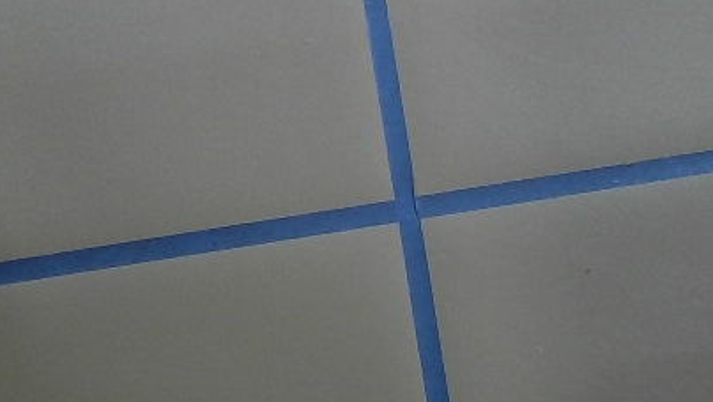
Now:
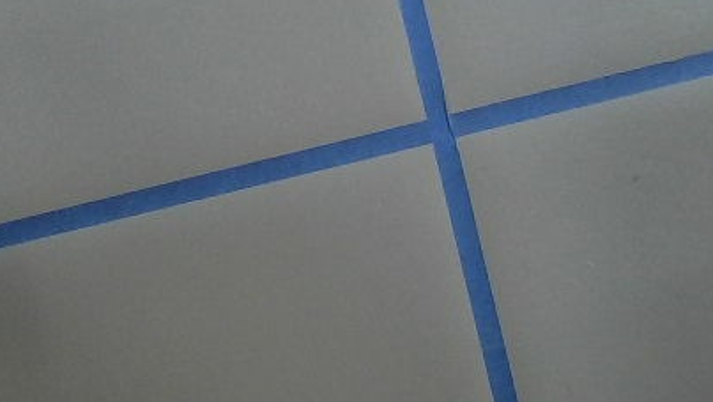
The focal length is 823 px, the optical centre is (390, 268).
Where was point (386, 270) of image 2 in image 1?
[345, 339]
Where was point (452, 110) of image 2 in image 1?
[419, 193]
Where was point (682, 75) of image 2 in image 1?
[637, 177]
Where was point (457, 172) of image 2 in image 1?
[419, 252]
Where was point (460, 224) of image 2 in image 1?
[419, 300]
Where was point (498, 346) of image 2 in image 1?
out of view
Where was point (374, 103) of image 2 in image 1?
[346, 180]
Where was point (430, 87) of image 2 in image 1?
[400, 169]
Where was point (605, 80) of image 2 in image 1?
[565, 176]
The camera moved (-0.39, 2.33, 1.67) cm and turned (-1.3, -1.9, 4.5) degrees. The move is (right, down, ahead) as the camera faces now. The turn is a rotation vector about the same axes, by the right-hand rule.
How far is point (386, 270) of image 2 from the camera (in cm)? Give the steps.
Same point in image 1: (345, 339)
Lens distortion: small
With the camera's turn undone = (345, 339) rotated by (1.3, 1.9, -4.5) degrees = (377, 322)
Disparity in y = 322 - 270 = 52 px
Pixels from centre = 322 - 268 = 54 px
Depth = (focal length * move down - pixels from centre * move ahead) / disparity = (823 * 2.33 - 54 * 1.67) / 52 = (1917.59 - 90.18) / 52 = 1827.41 / 52 = 35.1 cm
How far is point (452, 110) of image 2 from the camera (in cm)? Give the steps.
Same point in image 1: (419, 193)
Lens distortion: small
With the camera's turn undone = (419, 193) rotated by (1.3, 1.9, -4.5) degrees = (440, 171)
Disparity in y = 171 - 110 = 61 px
Pixels from centre = 171 - 268 = -97 px
Depth = (focal length * move down - pixels from centre * move ahead) / disparity = (823 * 2.33 - (-97) * 1.67) / 61 = (1917.59 - (-161.99)) / 61 = 2079.58 / 61 = 34.1 cm
